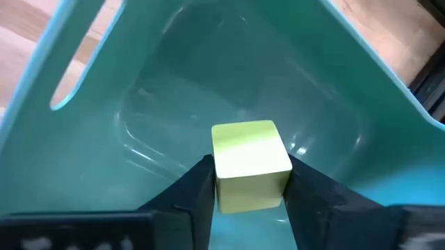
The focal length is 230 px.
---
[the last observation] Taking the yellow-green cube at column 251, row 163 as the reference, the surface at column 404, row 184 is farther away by 69 mm.
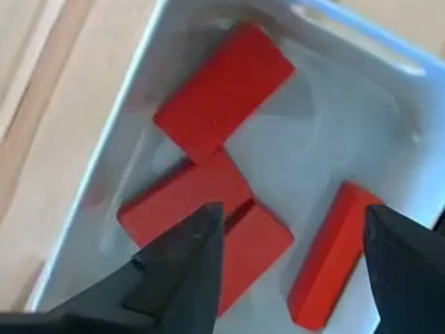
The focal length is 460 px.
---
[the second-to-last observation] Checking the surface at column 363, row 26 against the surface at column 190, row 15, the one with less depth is the surface at column 190, row 15.
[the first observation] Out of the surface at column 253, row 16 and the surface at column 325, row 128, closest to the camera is the surface at column 253, row 16.
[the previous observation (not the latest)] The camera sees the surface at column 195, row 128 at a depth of 158 mm.
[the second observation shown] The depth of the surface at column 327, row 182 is 241 mm.
